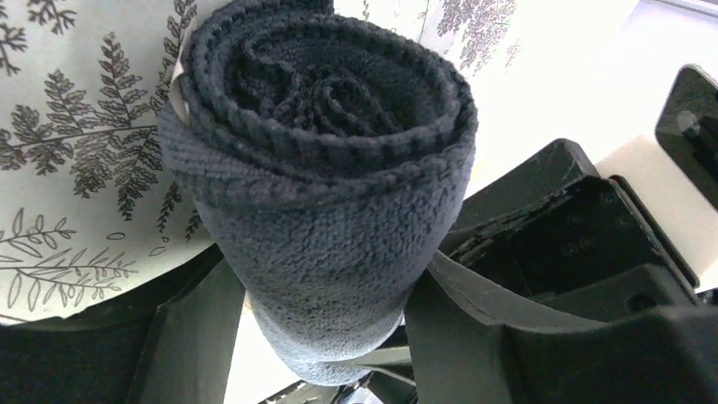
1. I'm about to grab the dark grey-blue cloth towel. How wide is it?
59 mm
